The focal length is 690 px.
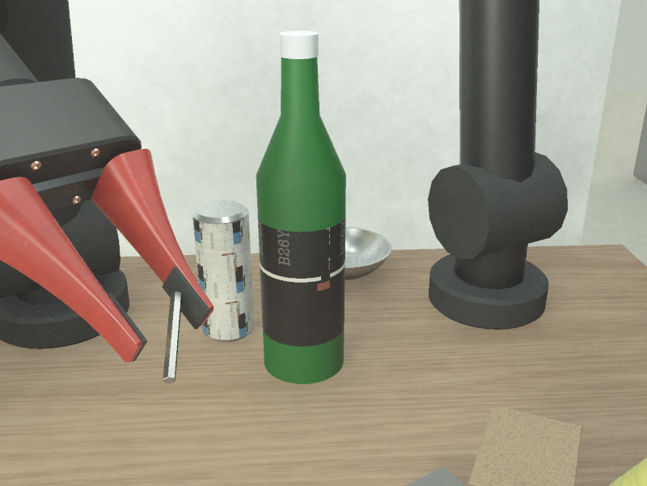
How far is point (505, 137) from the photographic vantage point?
654 millimetres

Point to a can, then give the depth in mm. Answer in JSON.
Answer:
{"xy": [225, 268], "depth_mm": 647}

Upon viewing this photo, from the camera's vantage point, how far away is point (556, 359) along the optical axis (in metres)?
0.657

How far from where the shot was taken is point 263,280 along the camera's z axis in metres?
0.602

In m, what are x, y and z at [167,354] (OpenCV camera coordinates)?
(-0.074, 0.052, 0.323)

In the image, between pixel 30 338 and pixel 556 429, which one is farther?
pixel 30 338

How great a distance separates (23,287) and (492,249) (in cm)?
46.0

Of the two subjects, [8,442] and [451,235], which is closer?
[8,442]

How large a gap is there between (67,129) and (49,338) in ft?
1.233

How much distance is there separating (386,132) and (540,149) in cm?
22.7

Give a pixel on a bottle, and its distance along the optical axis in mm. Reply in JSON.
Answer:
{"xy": [302, 228], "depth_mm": 558}

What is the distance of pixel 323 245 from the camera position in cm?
57.0

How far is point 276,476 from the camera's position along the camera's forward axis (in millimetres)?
516

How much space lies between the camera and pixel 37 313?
668 millimetres

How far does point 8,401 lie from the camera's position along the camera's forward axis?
1.965ft

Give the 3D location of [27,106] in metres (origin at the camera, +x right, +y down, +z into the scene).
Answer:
(-0.149, -0.069, 0.345)

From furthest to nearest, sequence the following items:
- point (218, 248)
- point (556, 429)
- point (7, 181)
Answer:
point (218, 248)
point (556, 429)
point (7, 181)

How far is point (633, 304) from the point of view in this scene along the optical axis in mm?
754

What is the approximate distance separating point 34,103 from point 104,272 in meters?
0.375
